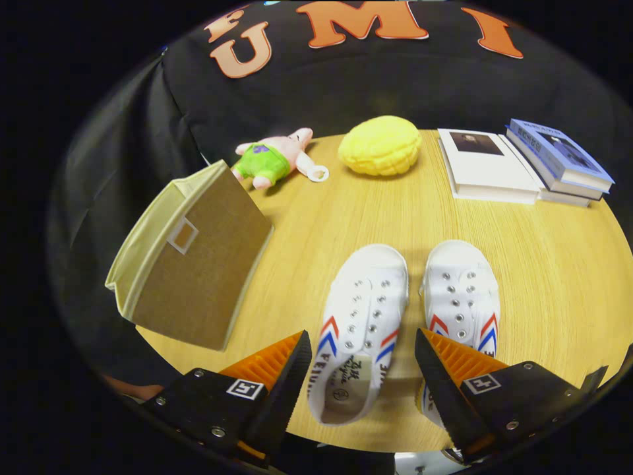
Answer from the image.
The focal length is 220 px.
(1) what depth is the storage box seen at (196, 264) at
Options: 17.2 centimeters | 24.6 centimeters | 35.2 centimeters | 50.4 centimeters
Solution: 24.6 centimeters
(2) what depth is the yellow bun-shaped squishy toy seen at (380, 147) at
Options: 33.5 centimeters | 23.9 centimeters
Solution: 33.5 centimeters
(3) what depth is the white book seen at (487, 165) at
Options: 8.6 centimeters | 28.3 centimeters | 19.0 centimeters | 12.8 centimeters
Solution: 28.3 centimeters
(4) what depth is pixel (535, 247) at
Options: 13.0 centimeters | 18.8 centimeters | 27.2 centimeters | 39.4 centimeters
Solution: 18.8 centimeters
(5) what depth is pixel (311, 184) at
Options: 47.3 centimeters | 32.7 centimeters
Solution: 47.3 centimeters
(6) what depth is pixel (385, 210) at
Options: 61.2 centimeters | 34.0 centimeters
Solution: 34.0 centimeters
